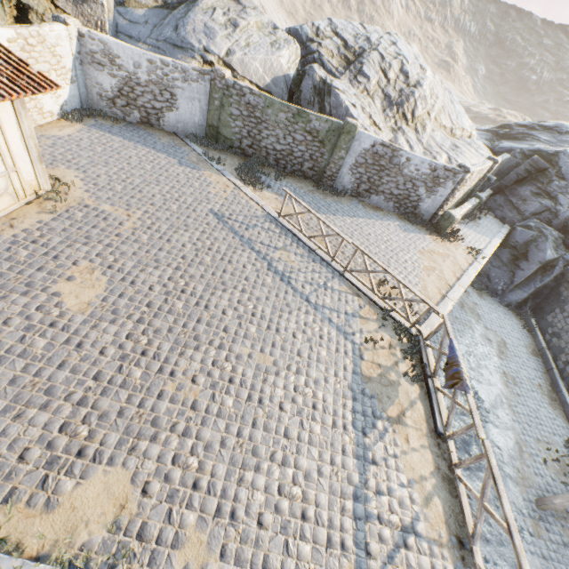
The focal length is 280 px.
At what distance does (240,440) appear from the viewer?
5.62 metres

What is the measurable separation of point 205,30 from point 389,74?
485 inches

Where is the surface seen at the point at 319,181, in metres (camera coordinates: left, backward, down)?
(-1.85, -15.02, -5.42)

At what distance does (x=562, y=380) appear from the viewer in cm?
1434

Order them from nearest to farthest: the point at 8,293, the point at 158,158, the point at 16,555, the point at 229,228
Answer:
the point at 16,555
the point at 8,293
the point at 229,228
the point at 158,158

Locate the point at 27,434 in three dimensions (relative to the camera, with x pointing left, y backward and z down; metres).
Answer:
(4.30, -4.75, 2.50)

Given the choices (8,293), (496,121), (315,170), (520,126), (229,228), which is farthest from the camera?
(496,121)

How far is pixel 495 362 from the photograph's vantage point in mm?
14477

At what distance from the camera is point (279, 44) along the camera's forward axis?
49.8ft

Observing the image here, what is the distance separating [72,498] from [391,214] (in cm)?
1566

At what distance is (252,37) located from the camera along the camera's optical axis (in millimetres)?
14492

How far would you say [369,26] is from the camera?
2156cm

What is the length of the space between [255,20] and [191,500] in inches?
811

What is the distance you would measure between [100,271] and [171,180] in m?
5.40

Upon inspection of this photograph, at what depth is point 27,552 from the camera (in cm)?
390

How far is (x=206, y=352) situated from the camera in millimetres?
6691

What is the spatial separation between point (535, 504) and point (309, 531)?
1025 cm

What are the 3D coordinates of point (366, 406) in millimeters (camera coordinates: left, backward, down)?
(-2003, -6930, 2978)

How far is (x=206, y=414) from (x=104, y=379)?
2149mm

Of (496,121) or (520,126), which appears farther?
(496,121)

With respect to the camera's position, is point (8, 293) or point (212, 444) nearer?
point (212, 444)

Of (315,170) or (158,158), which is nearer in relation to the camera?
(158,158)

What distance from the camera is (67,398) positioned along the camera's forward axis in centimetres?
526
